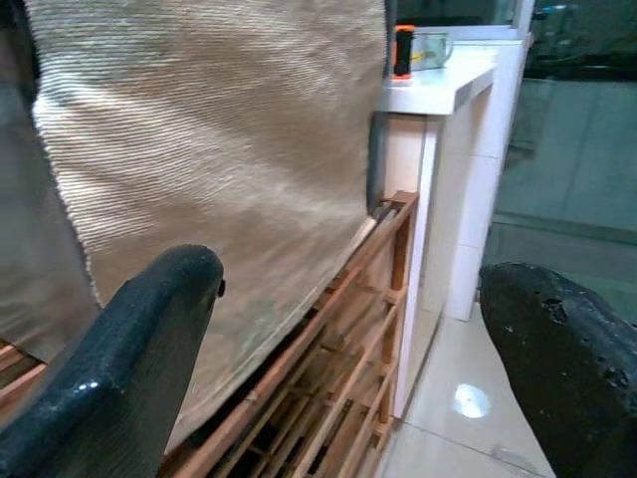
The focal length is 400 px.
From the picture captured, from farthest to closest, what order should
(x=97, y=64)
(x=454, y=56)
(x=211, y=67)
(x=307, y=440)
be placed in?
(x=454, y=56), (x=307, y=440), (x=211, y=67), (x=97, y=64)

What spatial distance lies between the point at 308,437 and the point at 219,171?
42.6cm

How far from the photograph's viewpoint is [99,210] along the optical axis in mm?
177

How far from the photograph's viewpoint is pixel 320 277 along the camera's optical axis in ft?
1.348

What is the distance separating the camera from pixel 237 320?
0.279m

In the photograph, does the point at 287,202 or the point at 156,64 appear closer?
the point at 156,64

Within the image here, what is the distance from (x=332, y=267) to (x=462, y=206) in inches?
28.06

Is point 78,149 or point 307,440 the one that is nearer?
point 78,149

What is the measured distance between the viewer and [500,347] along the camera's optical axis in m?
0.093

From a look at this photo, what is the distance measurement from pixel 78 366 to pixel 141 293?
0.016 metres

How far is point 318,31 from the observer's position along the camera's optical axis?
29.6cm

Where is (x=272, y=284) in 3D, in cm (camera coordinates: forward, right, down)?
(31.8, -3.8, 3.9)

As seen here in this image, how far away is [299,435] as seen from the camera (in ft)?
1.631

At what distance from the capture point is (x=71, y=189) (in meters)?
0.168

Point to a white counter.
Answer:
[439,85]

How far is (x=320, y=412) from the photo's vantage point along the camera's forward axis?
55.6 centimetres

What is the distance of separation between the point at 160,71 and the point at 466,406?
103.2cm

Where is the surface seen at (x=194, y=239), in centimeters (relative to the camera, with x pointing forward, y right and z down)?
(22.2, -6.9, 0.3)
